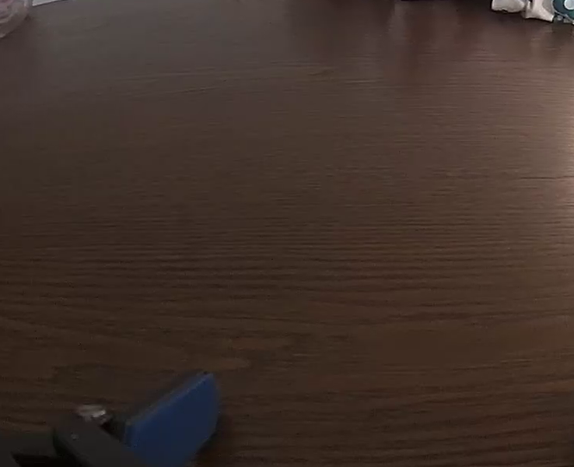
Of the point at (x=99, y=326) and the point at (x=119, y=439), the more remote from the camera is the point at (x=99, y=326).
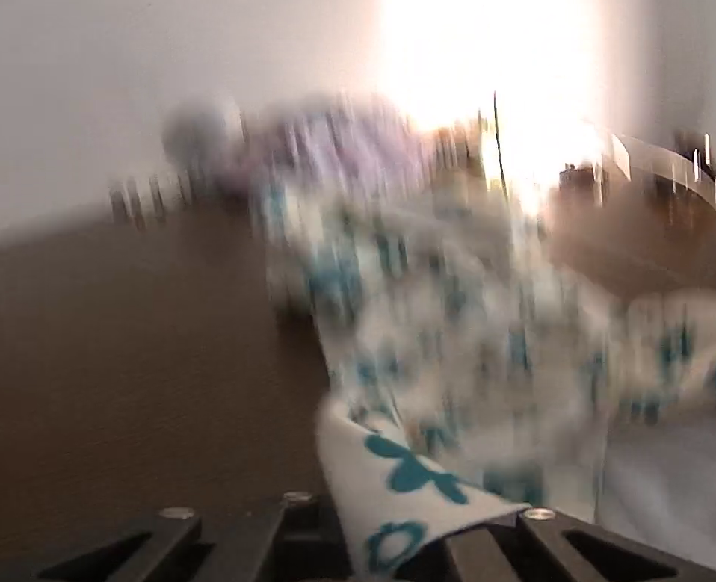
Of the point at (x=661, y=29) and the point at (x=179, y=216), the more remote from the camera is the point at (x=661, y=29).
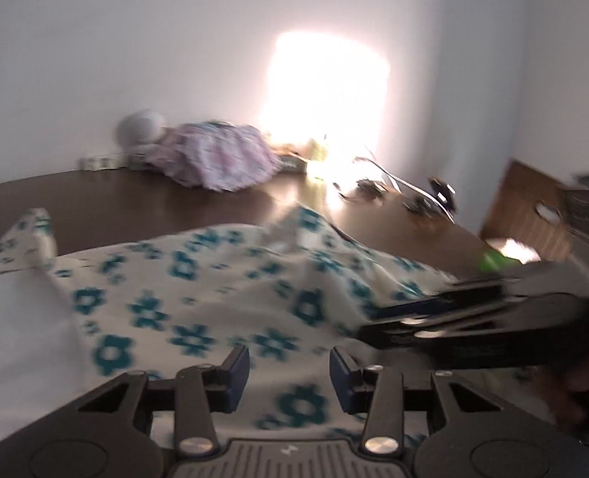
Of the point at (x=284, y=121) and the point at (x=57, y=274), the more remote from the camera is the point at (x=284, y=121).
